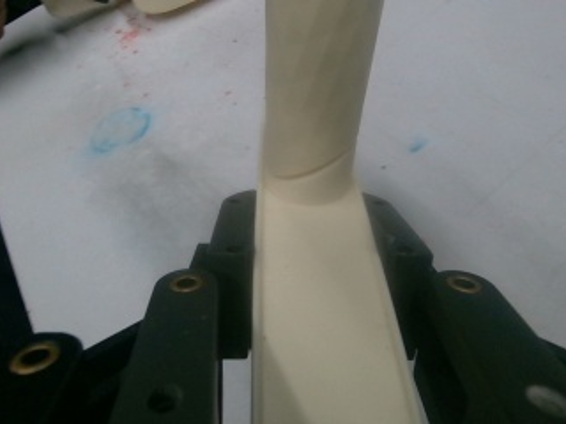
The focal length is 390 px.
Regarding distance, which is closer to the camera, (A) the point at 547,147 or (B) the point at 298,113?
(B) the point at 298,113

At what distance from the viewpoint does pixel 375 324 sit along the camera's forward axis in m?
0.072

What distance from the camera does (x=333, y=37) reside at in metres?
0.078

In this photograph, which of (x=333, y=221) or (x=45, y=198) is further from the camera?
(x=45, y=198)

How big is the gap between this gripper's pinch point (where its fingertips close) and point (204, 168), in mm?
144

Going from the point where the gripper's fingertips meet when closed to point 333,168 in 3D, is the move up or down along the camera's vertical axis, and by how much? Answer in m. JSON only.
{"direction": "up", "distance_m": 0.018}

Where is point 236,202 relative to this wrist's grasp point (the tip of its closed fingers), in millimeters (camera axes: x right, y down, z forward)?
(-18, -9, -10)

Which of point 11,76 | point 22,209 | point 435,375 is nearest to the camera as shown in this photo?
point 435,375

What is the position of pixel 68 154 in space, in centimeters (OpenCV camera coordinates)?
(-16.2, -4.3, 28.3)

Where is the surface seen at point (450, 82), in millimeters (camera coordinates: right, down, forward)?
(101, -79, 235)

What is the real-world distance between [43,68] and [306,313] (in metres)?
0.406

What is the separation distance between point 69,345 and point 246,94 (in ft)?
0.779

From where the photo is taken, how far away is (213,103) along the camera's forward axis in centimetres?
27.5

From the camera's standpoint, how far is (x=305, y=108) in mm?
89

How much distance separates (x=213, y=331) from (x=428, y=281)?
41mm

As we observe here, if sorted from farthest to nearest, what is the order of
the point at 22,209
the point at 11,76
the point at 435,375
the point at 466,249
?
1. the point at 11,76
2. the point at 22,209
3. the point at 466,249
4. the point at 435,375

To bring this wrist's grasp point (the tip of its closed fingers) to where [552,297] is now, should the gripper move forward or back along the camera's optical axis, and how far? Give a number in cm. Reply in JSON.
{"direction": "forward", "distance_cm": 4.8}

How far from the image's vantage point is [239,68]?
0.290m

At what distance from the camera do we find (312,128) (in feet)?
0.302

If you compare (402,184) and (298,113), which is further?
(402,184)

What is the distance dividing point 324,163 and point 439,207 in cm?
11.6

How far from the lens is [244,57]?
296 mm

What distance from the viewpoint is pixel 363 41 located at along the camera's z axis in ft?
0.266

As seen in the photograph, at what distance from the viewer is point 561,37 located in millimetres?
235

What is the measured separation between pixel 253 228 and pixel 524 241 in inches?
5.66

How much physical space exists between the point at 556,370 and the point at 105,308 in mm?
204

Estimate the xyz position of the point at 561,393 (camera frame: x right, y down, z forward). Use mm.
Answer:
(35, 23, 49)
